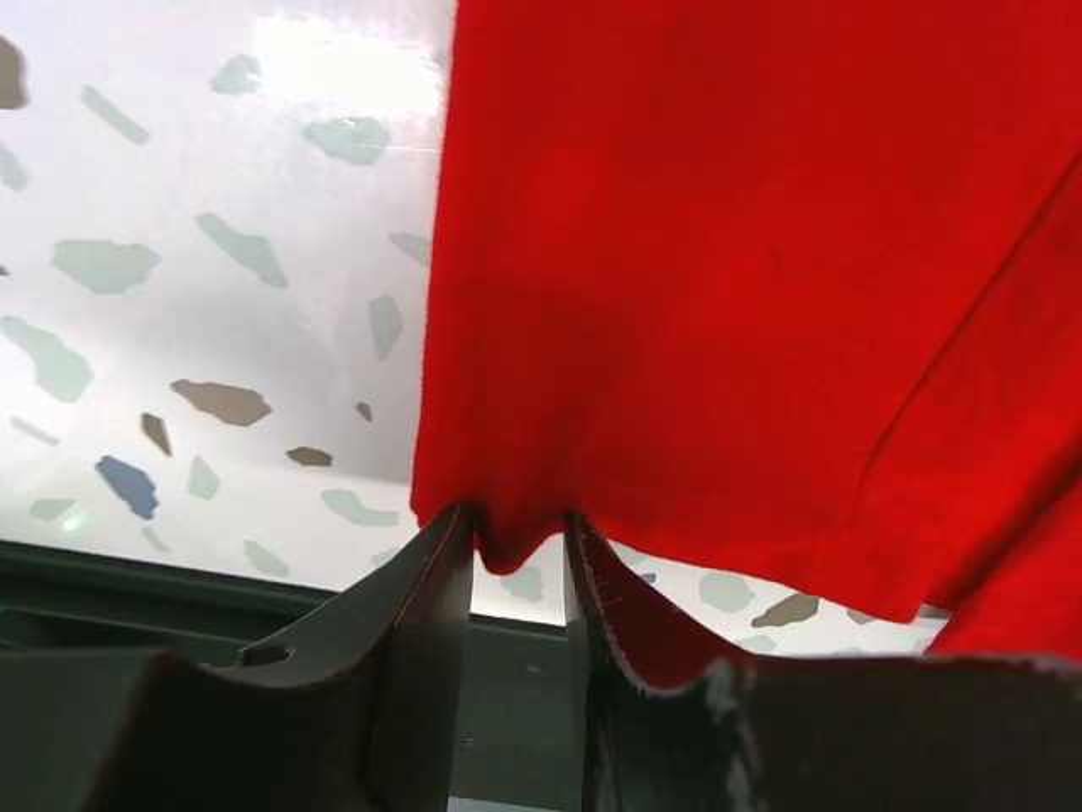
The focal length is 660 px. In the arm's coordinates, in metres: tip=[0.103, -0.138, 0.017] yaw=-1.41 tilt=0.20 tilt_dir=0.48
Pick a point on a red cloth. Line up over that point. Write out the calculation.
Red cloth: pixel (756, 295)
Going straight down, the gripper lands at: (517, 508)
Error right in the picture ≈ 0.044 m
Error up in the picture ≈ 0.054 m
Picture right, in the arm's axes = (cos(yaw), sin(yaw)) = (cos(-1.41), sin(-1.41)) = (0.160, -0.987)
Picture up, in the arm's axes = (-sin(yaw), cos(yaw)) = (0.987, 0.160)
Move = error right * picture right + error up * picture up = 0.044 * (0.160, -0.987) + 0.054 * (0.987, 0.160) = (0.060, -0.035) m
New position = tip + move = (0.103, -0.138) + (0.060, -0.035) = (0.163, -0.173) m
Distance to move = sqrt(0.060^2 + (-0.035)^2) = 0.069 m
Already lined up (within 0.02 m)? 0.069 >= 0.02, so no
